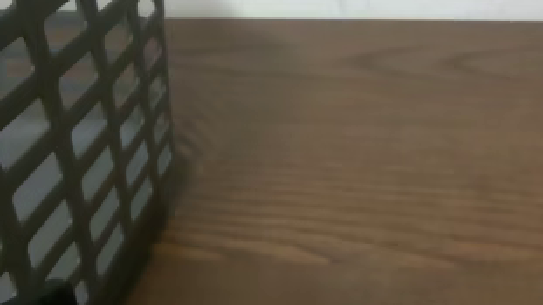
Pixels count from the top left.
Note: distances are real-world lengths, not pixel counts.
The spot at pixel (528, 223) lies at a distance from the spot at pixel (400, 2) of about 28 cm.
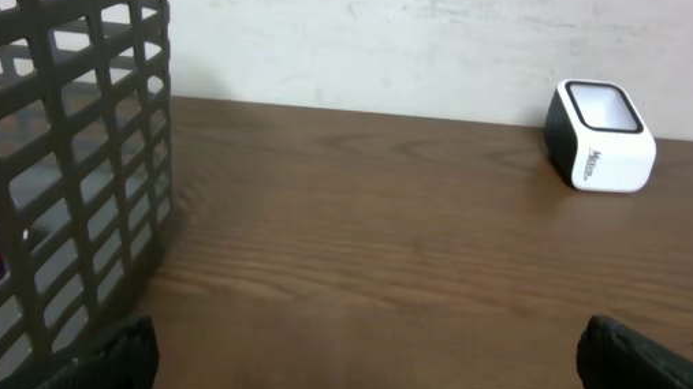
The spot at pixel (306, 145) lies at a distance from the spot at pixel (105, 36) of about 31 cm.
